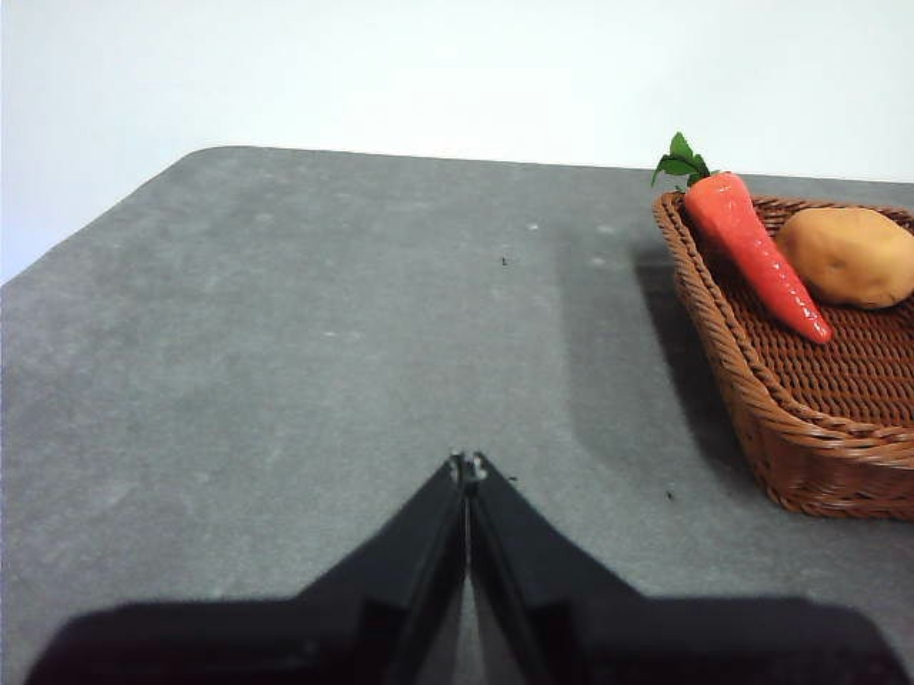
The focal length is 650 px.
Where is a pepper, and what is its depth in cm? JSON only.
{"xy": [719, 200], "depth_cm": 43.1}
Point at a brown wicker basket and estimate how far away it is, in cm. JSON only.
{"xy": [830, 448], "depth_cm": 24.0}
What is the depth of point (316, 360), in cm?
37.9
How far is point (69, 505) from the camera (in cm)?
27.8
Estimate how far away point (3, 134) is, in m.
0.762
